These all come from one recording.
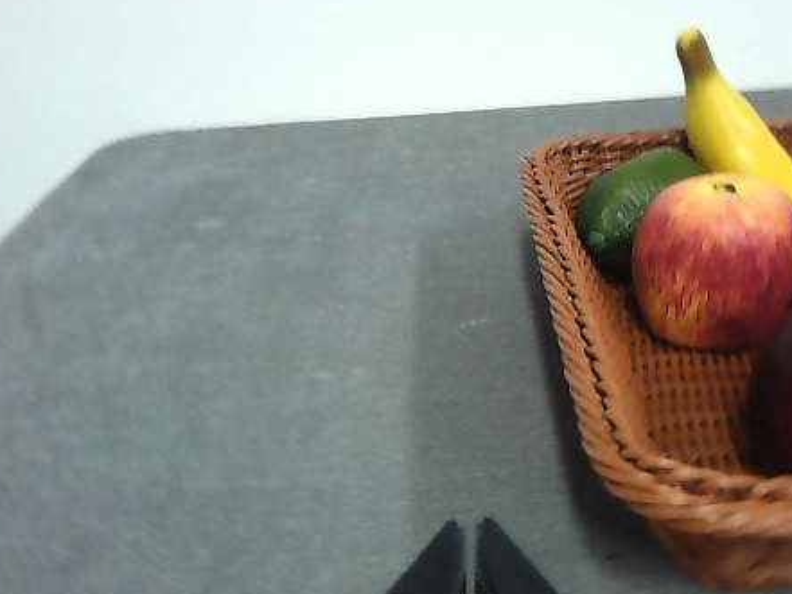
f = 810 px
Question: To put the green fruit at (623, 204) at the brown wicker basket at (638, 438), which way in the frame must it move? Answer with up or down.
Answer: down

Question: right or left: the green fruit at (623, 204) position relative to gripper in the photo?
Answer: right

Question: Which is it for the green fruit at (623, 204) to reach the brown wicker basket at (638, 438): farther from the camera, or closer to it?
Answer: closer

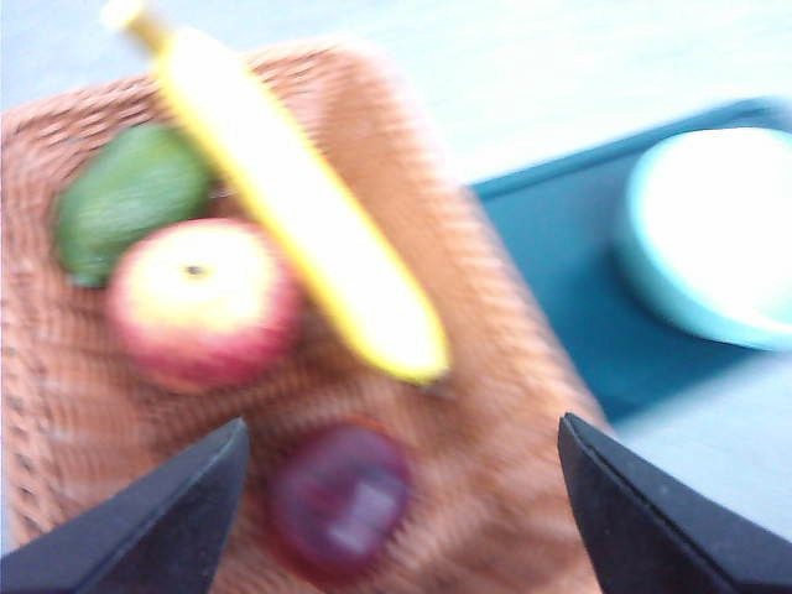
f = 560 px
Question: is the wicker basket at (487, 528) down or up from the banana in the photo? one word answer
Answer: down

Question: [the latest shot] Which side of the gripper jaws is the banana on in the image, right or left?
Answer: left

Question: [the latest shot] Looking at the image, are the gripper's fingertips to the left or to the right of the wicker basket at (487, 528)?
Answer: left

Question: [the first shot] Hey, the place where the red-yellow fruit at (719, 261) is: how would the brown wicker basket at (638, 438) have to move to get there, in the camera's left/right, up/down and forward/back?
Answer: 4.9 centimeters to the right; 6.0 centimeters up; 8.5 centimeters forward

